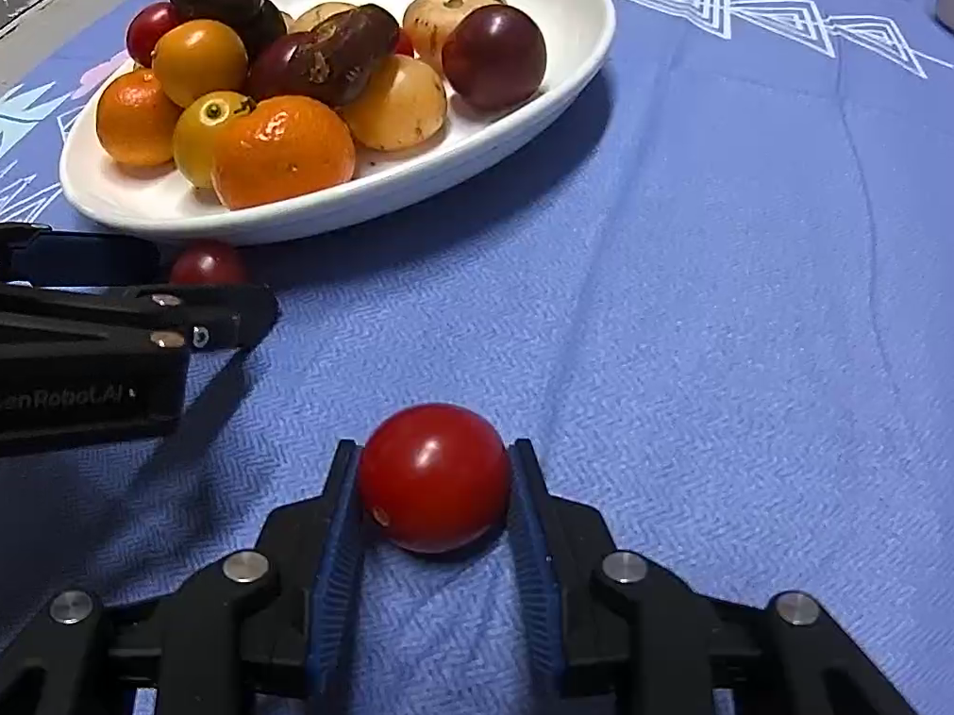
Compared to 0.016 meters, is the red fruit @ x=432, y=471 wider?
Yes.
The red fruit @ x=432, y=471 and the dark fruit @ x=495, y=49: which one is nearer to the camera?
The red fruit.
